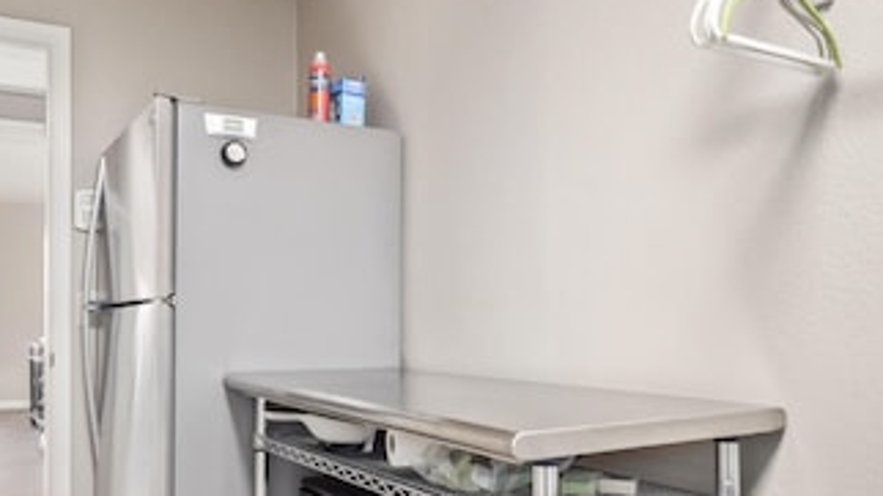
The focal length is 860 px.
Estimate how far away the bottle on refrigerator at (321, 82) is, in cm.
281.1
